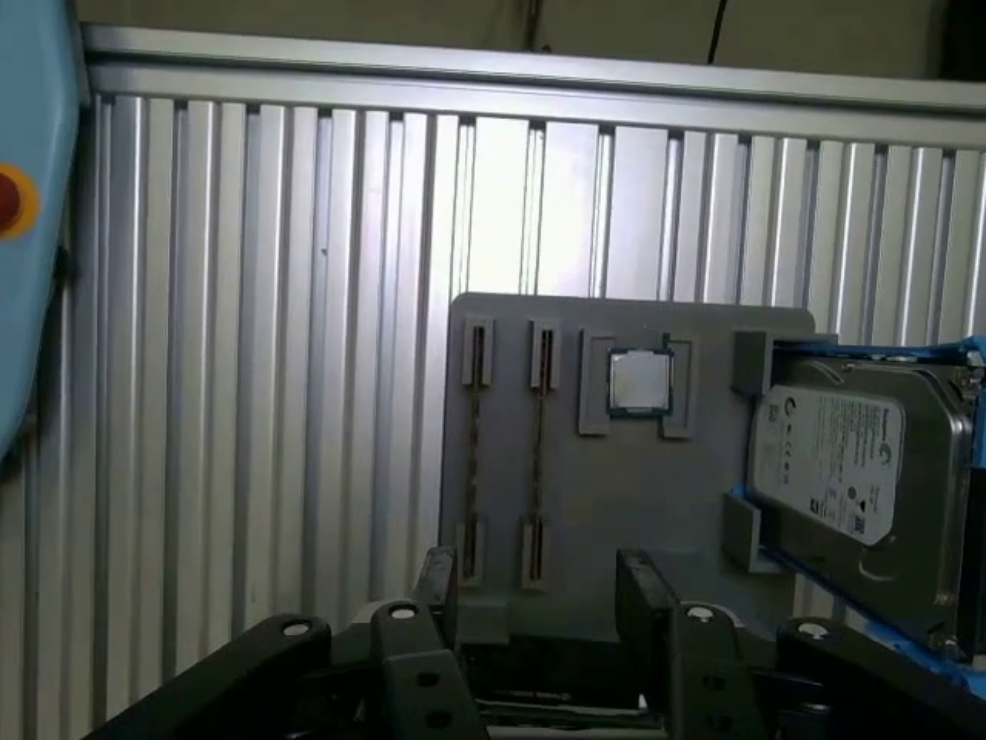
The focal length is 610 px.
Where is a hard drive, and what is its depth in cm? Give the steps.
Location: (860, 440)
Opposite edges: (863, 612), (870, 353)
Apparent size = sqrt((870 - 863)**2 + (612 - 353)**2) = 259 px
Physical size ~ 10.4 cm
Distance from the camera = focal length * physical size / apparent size = 610 * 10.4 / 259 = 24.5 cm
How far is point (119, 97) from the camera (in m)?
0.333
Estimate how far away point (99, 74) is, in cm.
33.2
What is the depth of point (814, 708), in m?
0.100
